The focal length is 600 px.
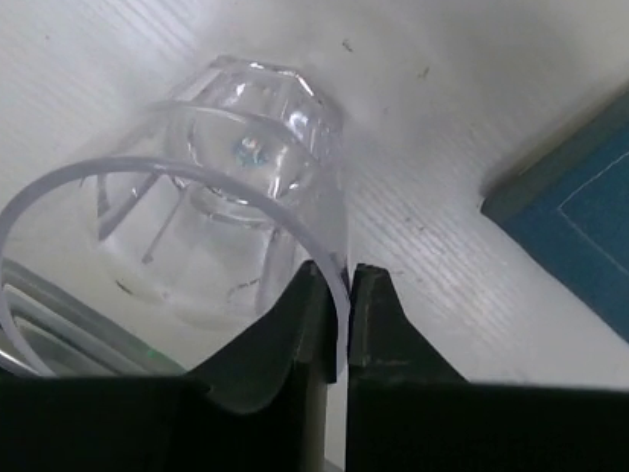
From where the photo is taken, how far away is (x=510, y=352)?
0.26m

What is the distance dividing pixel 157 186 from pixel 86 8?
0.07 meters

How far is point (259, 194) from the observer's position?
8.21 inches

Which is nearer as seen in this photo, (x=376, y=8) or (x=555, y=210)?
(x=376, y=8)

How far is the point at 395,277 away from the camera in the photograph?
239 millimetres

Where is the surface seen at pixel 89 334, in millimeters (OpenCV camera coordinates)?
(-99, 43, 276)

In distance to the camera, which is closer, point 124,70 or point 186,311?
point 124,70

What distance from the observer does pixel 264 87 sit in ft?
0.66

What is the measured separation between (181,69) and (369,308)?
12.6 centimetres

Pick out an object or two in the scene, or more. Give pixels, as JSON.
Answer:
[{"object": "clear glass", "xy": [238, 153]}]

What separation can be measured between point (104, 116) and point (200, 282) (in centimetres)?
7.2

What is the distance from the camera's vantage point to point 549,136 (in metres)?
0.20

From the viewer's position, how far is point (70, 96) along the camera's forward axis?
21.1 cm

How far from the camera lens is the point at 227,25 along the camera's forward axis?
0.623 ft

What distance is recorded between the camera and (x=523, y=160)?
20.4cm

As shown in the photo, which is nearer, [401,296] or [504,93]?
[504,93]

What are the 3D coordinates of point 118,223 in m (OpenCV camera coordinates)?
(-0.073, -0.005, 0.231)

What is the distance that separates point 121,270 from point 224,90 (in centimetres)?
8.8
